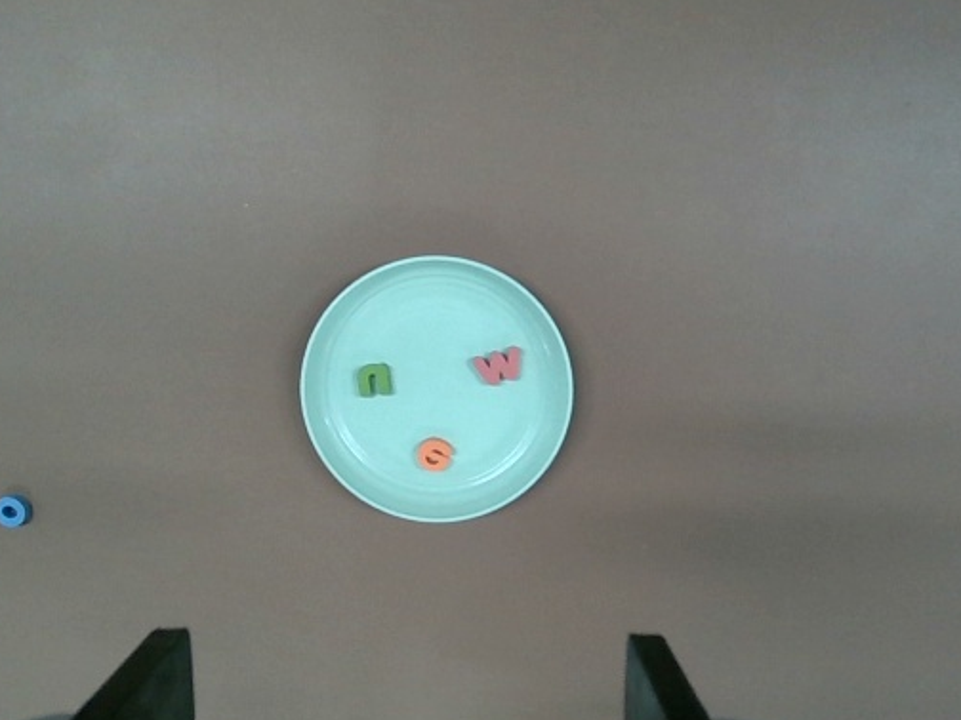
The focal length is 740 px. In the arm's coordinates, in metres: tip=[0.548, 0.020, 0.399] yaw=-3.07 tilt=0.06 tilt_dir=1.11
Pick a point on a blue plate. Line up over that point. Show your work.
Blue plate: at (435, 387)
Going straight down, the gripper lands at: (459, 375)
Error right in the image: about -0.019 m
Error up in the image: about -0.009 m
Image right, in the arm's axes = (cos(yaw), sin(yaw)) = (cos(-3.07), sin(-3.07)) = (-0.997, -0.072)
Image up, in the arm's axes = (-sin(yaw), cos(yaw)) = (0.072, -0.997)
Move = error right * image right + error up * image up = -0.019 * (-0.997, -0.072) + (-0.009) * (0.072, -0.997) = (0.018, 0.010) m
New position = tip + move = (0.548, 0.020) + (0.018, 0.010) = (0.566, 0.030) m
Distance to move = sqrt(0.018^2 + 0.010^2) = 0.021 m
Lined up already (within 0.02 m)? 0.021 >= 0.02, so no
